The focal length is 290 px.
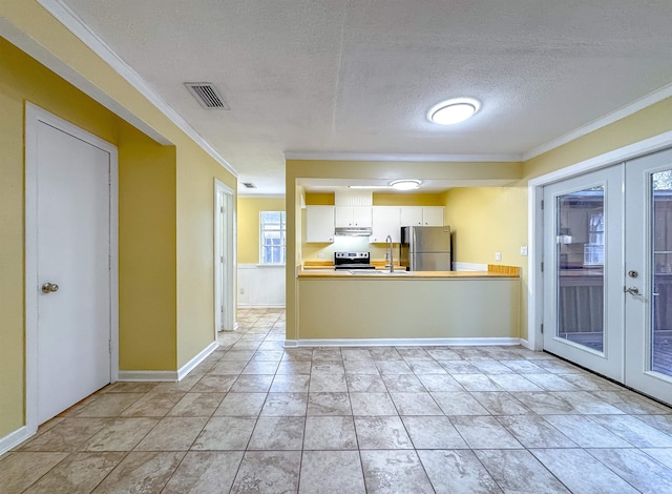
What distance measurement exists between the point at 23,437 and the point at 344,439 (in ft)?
6.70

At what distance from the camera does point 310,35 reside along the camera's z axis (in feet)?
5.39

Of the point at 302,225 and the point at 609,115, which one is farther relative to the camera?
the point at 302,225

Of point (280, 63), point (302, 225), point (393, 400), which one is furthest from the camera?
point (302, 225)

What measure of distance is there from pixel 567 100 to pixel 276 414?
3360mm

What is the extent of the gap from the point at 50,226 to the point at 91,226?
0.38m

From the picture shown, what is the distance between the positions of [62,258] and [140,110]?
1.25m

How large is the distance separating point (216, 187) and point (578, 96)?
3.77 m

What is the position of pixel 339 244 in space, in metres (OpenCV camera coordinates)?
(0.08, -0.05, 6.01)

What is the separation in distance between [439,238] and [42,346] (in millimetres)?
5381

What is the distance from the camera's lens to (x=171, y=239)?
2719 millimetres

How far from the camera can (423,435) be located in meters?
1.91

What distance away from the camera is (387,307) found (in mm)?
3779

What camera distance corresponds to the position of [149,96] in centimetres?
224

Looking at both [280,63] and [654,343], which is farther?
[654,343]

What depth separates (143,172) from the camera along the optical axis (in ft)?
8.88

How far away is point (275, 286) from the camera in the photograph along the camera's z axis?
20.2 feet

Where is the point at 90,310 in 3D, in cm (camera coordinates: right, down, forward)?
(-208, 54, 246)

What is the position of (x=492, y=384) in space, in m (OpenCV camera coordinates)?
(1.44, 1.26, 2.66)

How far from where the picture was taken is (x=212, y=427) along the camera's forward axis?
2.01 m

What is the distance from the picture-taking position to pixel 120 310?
2711 mm

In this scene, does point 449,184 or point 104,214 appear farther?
point 449,184

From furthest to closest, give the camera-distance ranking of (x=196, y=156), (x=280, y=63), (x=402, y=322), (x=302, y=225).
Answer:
(x=302, y=225)
(x=402, y=322)
(x=196, y=156)
(x=280, y=63)
